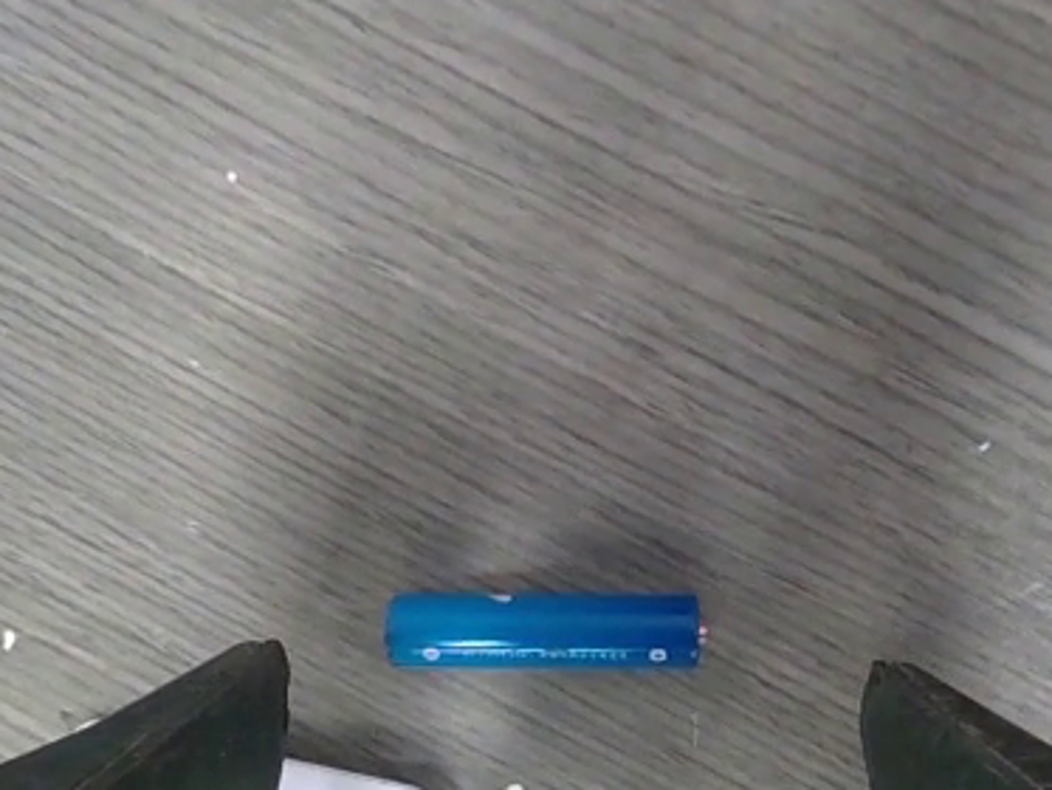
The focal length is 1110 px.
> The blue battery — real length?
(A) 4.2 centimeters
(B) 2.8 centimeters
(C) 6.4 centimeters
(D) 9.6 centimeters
A
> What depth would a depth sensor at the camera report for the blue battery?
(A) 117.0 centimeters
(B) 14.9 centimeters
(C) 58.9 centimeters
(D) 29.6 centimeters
B
